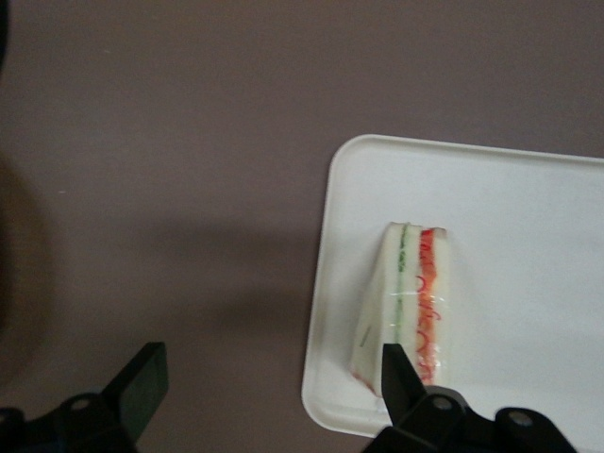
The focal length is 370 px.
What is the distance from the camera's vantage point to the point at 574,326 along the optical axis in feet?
1.019

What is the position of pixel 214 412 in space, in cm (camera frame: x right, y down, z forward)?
(-8.8, 17.7, 35.5)

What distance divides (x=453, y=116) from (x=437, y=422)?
27.7 cm

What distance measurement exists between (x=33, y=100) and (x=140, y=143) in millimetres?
117

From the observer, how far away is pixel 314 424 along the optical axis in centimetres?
34.4

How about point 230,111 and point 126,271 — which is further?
point 126,271

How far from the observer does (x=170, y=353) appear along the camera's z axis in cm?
35.6

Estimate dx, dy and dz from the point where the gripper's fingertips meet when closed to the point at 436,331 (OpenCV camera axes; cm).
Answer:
(10.3, 1.7, 8.8)

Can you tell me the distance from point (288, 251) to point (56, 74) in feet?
0.922

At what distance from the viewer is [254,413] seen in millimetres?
351

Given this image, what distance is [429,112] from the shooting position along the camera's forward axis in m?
0.313

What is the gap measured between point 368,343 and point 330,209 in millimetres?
118

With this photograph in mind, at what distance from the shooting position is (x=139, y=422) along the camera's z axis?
4.83 inches

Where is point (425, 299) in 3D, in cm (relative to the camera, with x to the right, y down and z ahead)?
(8.8, 5.0, 26.8)

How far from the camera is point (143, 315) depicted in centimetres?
35.7

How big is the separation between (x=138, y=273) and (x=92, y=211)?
7.5cm

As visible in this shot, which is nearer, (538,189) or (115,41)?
(538,189)

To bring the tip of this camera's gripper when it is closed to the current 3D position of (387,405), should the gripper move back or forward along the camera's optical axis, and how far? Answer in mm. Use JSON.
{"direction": "back", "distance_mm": 28}

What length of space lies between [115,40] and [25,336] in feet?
1.012

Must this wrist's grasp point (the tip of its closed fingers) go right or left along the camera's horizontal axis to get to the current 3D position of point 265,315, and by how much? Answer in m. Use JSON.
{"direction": "left", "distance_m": 0.024}

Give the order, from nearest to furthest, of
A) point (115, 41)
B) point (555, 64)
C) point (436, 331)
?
point (436, 331), point (555, 64), point (115, 41)

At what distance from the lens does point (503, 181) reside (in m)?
0.309

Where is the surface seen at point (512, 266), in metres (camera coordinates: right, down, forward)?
(0.179, 0.030, 0.313)

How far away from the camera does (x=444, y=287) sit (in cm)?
27.5

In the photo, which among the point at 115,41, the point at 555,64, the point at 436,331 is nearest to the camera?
the point at 436,331

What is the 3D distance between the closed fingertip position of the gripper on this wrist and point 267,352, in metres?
0.193
